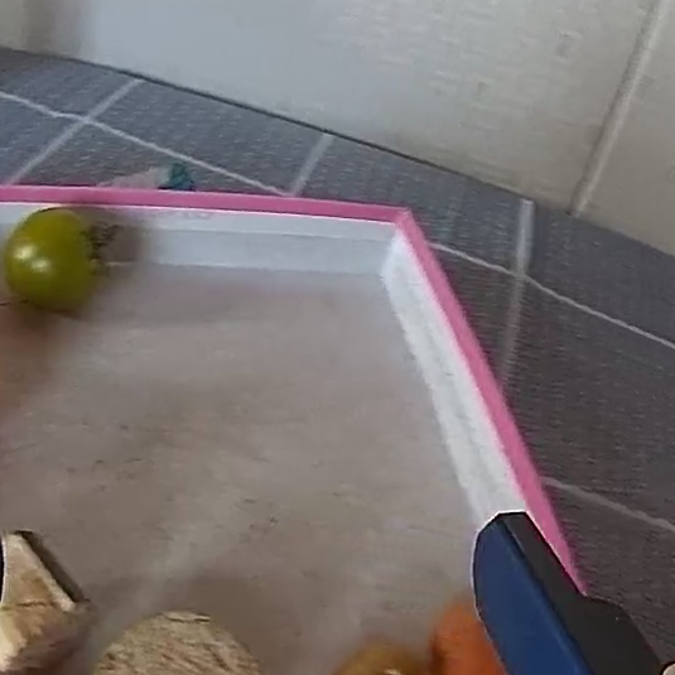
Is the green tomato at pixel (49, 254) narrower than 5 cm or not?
yes

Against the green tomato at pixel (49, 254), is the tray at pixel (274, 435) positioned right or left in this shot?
right

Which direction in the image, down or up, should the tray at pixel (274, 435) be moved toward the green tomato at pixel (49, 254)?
up

